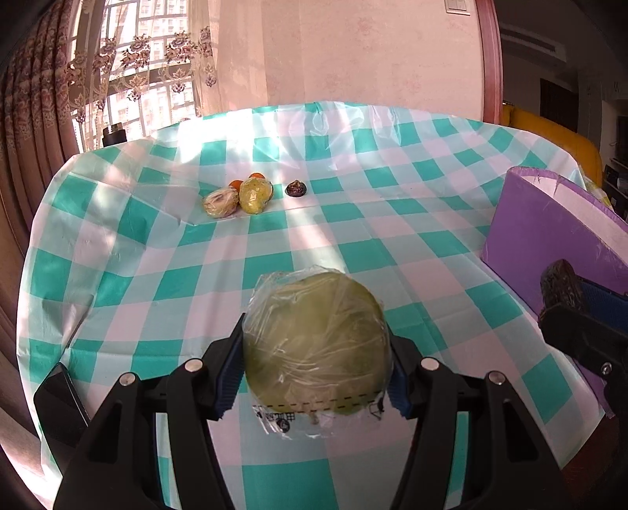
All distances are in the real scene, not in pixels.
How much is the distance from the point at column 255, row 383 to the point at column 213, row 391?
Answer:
About 2.1 cm.
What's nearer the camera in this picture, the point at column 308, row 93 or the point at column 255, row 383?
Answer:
The point at column 255, row 383 is closer.
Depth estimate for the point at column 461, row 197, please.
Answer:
Estimated at 39.9 cm.
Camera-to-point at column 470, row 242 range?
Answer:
Close to 28.1 cm.
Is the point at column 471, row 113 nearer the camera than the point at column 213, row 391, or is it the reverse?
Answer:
Closer: the point at column 213, row 391
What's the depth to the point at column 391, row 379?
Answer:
Roughly 8.0 cm from the viewpoint.
